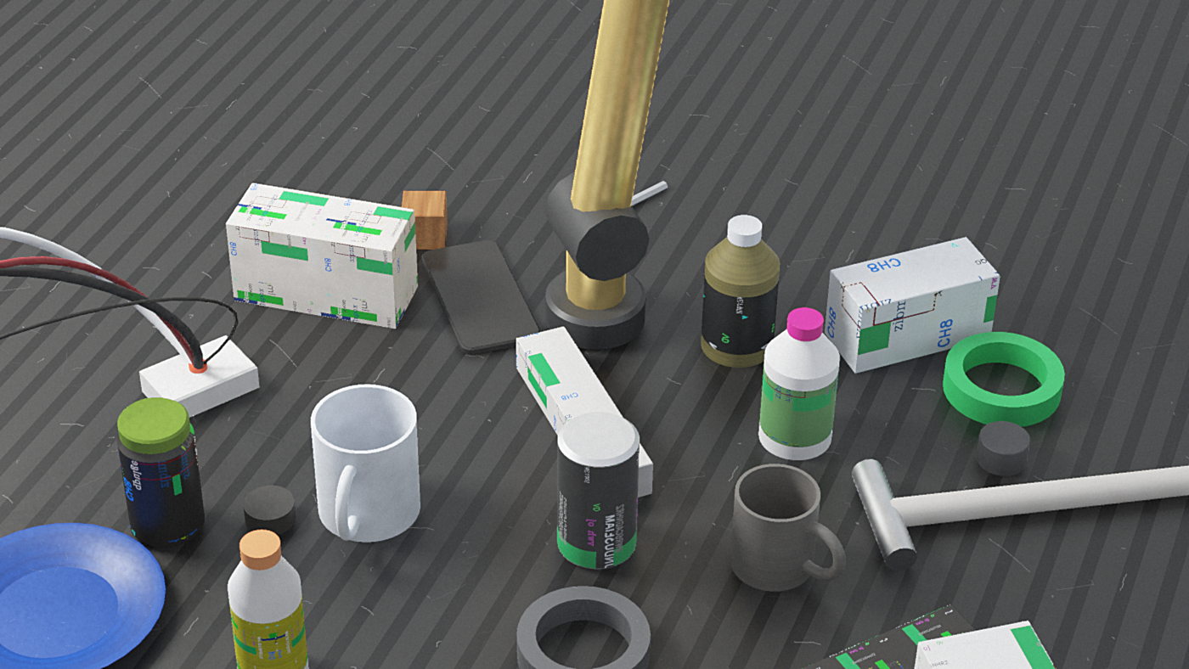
1. What depth does the camera see the spot at pixel (63, 375) at, in meters? Return JSON.
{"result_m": 2.11}
2. Is the cube at pixel (428, 217) nearer the camera than the bottle at pixel (267, 607), or is it the reverse? Return JSON.
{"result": "bottle"}
3. Which one is more distant from the lens: the spot at pixel (752, 320) or the spot at pixel (887, 118)? Return JSON.
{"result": "spot at pixel (887, 118)"}
4. How far off is the spot at pixel (618, 546) from the cube at pixel (428, 217), in meters? Return JSON.
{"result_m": 0.47}
5. How far away does the box at pixel (323, 255) sit from the point where this was shot, in meters? Return JSON.
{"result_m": 2.13}
6. camera to the spot at pixel (1022, 623) distance pls
(in meters) Return JSON.
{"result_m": 1.75}
7. depth of the spot at pixel (785, 626)
(in meters) Return JSON.
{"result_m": 1.87}
8. I want to know how far the box at pixel (323, 255) is from the bottle at pixel (267, 607). (in meters) Return JSON.
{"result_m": 0.48}
